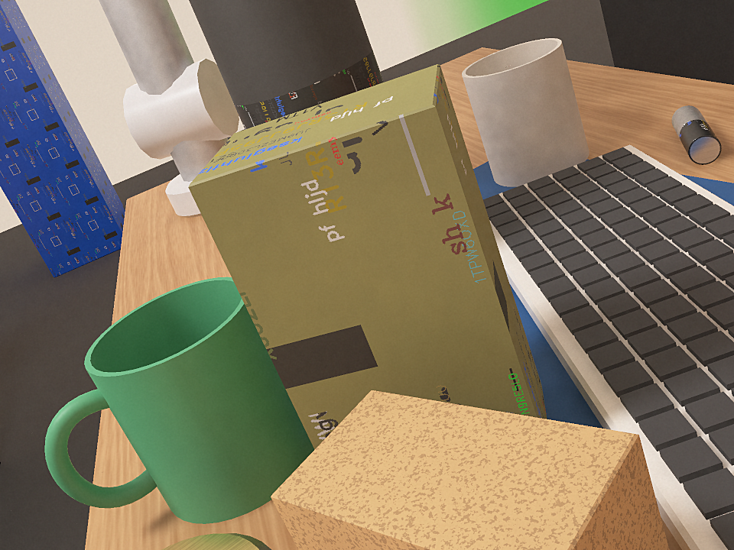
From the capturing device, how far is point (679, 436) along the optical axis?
0.960 feet

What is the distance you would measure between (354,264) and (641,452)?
0.120 m

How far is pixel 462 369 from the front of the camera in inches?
11.91

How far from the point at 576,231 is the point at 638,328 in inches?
4.71

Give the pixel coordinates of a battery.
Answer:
(696, 135)

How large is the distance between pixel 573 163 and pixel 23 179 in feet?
10.037

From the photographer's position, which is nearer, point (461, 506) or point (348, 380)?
point (461, 506)

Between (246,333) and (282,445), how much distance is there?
0.059 m

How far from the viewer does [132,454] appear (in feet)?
1.504

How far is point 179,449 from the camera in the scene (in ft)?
1.163

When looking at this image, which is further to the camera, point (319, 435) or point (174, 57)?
point (174, 57)

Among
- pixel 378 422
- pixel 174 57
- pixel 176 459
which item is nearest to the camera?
pixel 378 422

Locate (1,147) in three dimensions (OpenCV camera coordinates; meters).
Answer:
(-1.472, -0.516, 3.148)

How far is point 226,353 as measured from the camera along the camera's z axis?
0.349m

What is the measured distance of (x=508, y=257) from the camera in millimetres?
479

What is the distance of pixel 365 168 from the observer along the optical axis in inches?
10.60

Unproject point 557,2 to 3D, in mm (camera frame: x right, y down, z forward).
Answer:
(1189, -1699, 4865)

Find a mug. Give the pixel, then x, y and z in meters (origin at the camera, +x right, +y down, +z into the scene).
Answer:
(526, 111), at (0.118, -0.121, 0.579)

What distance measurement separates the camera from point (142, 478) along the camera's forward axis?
1.252 ft
